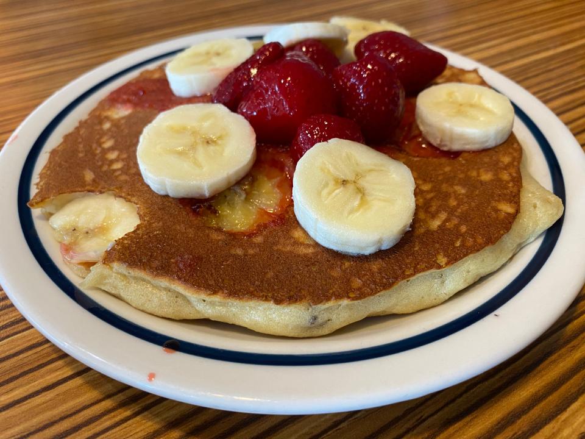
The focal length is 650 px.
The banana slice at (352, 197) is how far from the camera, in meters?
0.175m.
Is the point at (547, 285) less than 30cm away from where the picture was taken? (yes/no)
Yes.
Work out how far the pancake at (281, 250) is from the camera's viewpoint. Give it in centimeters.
17.6cm.
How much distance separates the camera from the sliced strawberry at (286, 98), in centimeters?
19.5cm.
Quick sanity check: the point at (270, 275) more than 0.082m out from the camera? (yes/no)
Yes.
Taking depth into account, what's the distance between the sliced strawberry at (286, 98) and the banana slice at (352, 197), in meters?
0.041m.
